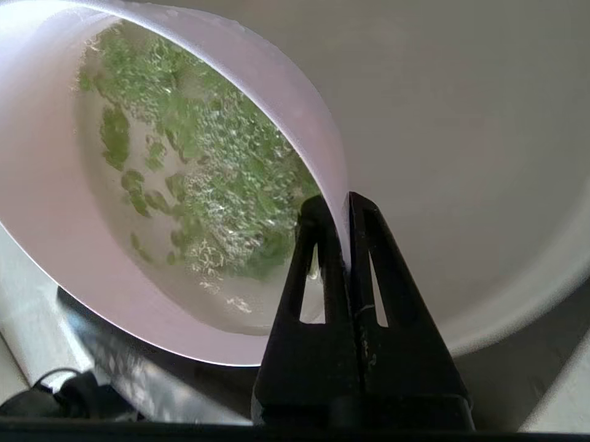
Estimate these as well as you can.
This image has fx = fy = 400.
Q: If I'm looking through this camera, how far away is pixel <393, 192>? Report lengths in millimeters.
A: Approximately 251 millimeters.
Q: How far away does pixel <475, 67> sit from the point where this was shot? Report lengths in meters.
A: That's 0.208 meters.
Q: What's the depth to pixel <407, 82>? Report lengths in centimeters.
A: Approximately 23.1 centimeters.
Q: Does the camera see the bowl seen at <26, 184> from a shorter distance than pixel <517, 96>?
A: yes
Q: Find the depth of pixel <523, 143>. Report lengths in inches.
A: Maybe 8.2 inches.
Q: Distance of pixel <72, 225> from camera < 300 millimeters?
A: yes
